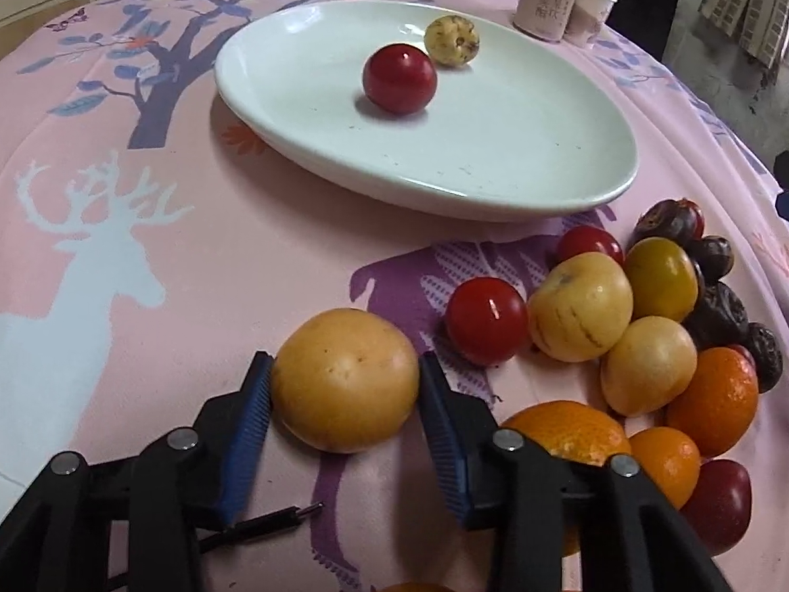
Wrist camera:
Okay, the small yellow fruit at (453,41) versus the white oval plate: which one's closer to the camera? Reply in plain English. When the small yellow fruit at (453,41) and the white oval plate are compared by distance to the camera, the closer is the white oval plate.
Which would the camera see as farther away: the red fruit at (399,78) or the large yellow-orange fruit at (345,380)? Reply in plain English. Depth comparison of the red fruit at (399,78) and the large yellow-orange fruit at (345,380): the farther is the red fruit.
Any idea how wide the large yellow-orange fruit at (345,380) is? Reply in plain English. A grasp on the large yellow-orange fruit at (345,380) requires a jaw opening of about 4.0 cm.
